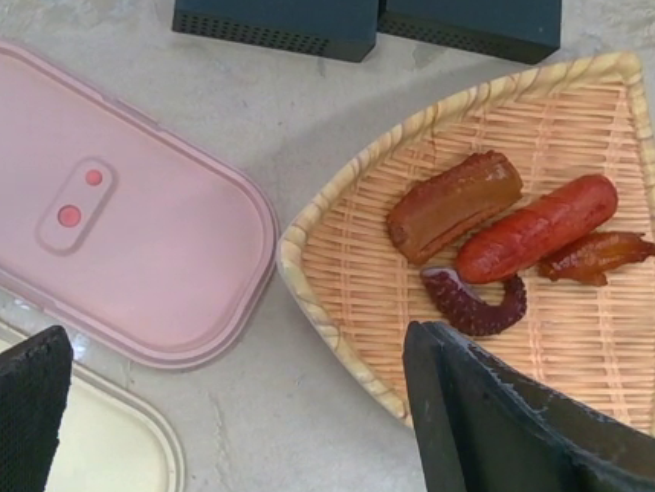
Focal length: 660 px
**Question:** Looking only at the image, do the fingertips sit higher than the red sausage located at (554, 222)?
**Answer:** No.

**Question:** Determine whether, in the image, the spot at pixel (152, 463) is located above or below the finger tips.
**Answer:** The spot at pixel (152, 463) appears below the finger tips in the image.

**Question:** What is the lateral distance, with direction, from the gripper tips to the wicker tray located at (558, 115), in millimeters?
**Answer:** Estimate: 152 millimeters right.

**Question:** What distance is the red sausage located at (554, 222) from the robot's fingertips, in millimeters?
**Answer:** Around 226 millimeters to the red sausage located at (554, 222).

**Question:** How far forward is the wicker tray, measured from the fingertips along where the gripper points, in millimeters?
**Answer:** That'd be 189 millimeters.

